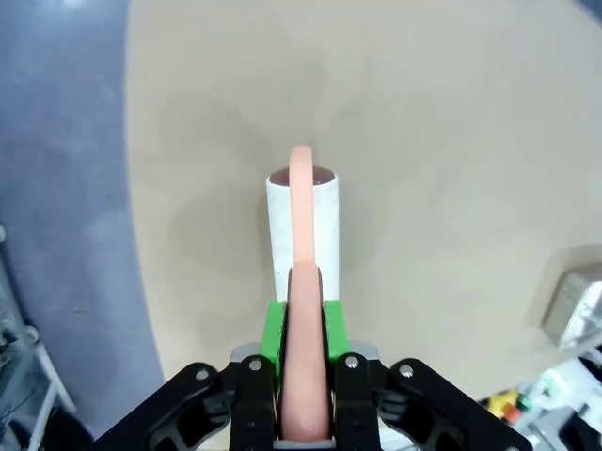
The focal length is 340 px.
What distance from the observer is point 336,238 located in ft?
0.65

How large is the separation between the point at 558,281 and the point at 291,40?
1.552 ft

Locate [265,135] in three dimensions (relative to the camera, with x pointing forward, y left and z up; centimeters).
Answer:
(24.5, 2.5, 7.0)

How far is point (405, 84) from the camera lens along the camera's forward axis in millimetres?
251

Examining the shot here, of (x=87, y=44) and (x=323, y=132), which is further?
(x=87, y=44)

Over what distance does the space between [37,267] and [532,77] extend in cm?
148.9

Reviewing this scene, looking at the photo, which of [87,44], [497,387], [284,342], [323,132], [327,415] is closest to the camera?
[327,415]

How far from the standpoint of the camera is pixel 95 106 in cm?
89.7

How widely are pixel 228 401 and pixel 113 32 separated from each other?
112.8cm

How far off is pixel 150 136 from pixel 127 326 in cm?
121.3

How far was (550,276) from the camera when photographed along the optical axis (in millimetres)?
387

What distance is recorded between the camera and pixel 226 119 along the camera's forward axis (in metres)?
0.23

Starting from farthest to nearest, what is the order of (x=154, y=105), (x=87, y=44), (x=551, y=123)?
(x=87, y=44), (x=551, y=123), (x=154, y=105)

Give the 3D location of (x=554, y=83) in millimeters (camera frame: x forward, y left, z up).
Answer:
(278, -283, 164)

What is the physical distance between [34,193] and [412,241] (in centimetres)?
121.9

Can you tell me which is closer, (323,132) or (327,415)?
(327,415)

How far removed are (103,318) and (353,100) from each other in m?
1.30

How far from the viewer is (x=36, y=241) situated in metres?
1.00

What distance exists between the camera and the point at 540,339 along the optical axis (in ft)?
1.45

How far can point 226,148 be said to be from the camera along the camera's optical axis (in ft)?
0.80

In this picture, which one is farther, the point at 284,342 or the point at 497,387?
the point at 497,387

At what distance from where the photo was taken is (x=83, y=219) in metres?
1.02

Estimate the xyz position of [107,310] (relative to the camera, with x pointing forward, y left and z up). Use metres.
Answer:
(1.155, 0.742, -0.309)
